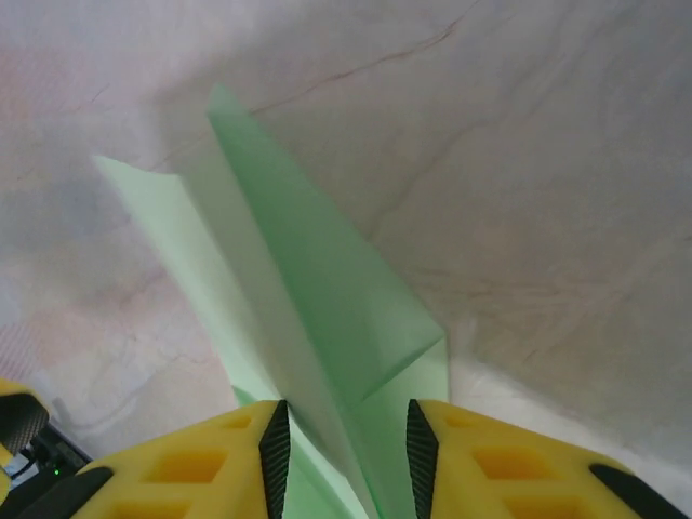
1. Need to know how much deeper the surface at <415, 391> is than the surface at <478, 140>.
Approximately 0.028 meters
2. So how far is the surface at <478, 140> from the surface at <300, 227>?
Approximately 0.054 meters
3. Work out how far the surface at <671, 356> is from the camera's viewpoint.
Approximately 0.078 meters
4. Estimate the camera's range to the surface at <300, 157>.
Approximately 0.113 meters
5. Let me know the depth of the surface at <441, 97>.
Approximately 0.087 meters
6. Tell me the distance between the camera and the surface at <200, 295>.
Approximately 0.166 meters
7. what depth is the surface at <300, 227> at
Approximately 0.120 meters
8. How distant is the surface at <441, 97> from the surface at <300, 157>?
Approximately 0.042 meters
